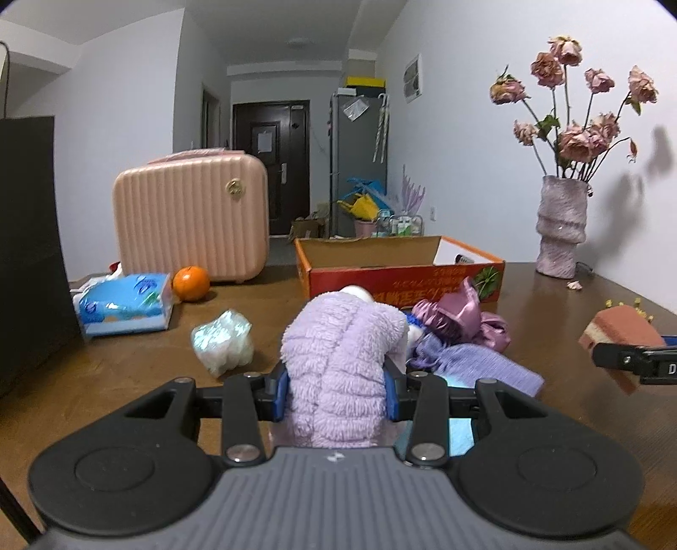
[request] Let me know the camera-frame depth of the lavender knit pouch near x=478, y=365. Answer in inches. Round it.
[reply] 10 inches
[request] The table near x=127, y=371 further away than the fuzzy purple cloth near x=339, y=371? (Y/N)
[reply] Y
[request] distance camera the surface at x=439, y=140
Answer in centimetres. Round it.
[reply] 173 centimetres
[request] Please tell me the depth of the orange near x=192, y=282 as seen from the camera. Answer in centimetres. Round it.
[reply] 47 centimetres
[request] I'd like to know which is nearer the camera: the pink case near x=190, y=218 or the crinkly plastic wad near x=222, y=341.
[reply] The crinkly plastic wad
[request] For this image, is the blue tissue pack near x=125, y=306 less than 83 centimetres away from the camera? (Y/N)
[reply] Y
